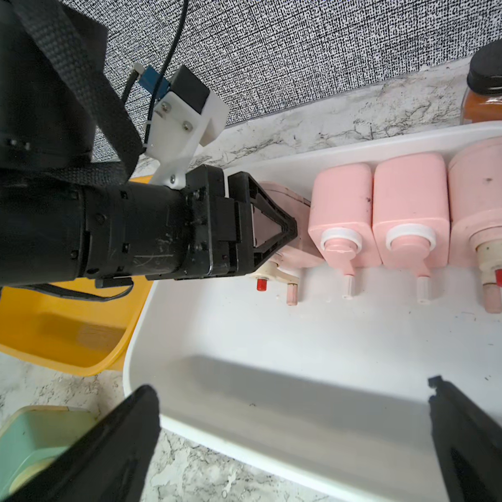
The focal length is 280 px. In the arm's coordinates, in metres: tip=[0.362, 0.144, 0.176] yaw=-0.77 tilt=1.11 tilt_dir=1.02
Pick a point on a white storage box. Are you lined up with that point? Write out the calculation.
White storage box: pixel (335, 348)
Where the gripper would land if lowered straight down: (378, 430)
Gap right in the image ~ -0.029 m
Gap up in the image ~ 0.062 m
Image right, in the arm's axes = (cos(yaw), sin(yaw)) = (cos(-0.77), sin(-0.77)) = (0.718, -0.696)
Image up, in the arm's axes = (-sin(yaw), cos(yaw)) = (0.696, 0.718)
Move = gap right * image right + gap up * image up = -0.029 * (0.718, -0.696) + 0.062 * (0.696, 0.718) = (0.022, 0.065) m
New position = tip + move = (0.362, 0.144) + (0.022, 0.065) = (0.384, 0.209) m
Distance to move = sqrt(0.022**2 + 0.065**2) = 0.069 m
Lined up (within 0.02 m)? 0.069 >= 0.02, so no
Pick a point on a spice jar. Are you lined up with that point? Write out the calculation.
Spice jar: pixel (500, 82)
Where the gripper would land if lowered straight down: (378, 430)
Gap right in the image ~ 0.137 m
Gap up in the image ~ 0.194 m
Image right, in the arm's axes = (cos(yaw), sin(yaw)) = (cos(-0.77), sin(-0.77)) = (0.718, -0.696)
Image up, in the arm's axes = (-sin(yaw), cos(yaw)) = (0.696, 0.718)
Move = gap right * image right + gap up * image up = 0.137 * (0.718, -0.696) + 0.194 * (0.696, 0.718) = (0.233, 0.044) m
New position = tip + move = (0.362, 0.144) + (0.233, 0.044) = (0.595, 0.188) m
Distance to move = sqrt(0.233**2 + 0.044**2) = 0.237 m
Lined up (within 0.02 m)? 0.237 >= 0.02, so no
